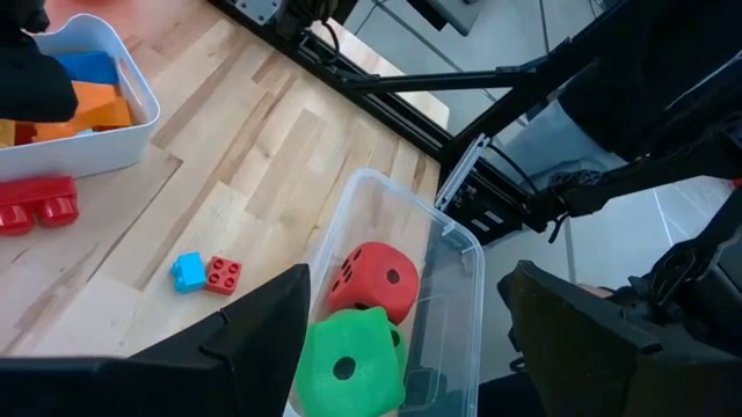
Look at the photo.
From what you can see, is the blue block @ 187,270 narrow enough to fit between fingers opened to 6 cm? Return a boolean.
true

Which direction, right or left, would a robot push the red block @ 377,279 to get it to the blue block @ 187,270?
left

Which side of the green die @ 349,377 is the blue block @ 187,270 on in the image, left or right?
left

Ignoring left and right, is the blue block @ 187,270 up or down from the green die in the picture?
up

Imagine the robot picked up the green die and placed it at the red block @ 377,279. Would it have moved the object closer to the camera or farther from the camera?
farther

